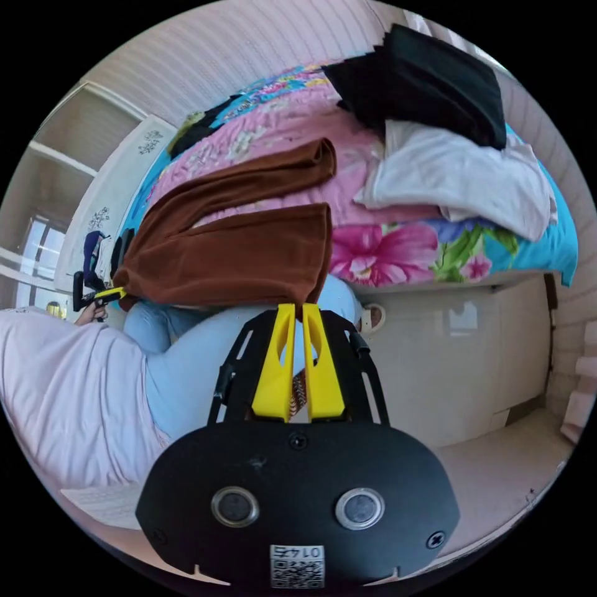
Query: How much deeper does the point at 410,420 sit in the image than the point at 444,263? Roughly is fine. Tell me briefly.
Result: Around 360 mm, I think.
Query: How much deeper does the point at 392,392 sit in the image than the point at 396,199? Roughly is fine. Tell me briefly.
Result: Around 448 mm, I think.
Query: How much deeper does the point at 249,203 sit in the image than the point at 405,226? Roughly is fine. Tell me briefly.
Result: Around 107 mm, I think.
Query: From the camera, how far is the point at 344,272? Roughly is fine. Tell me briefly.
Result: Looks like 286 mm.
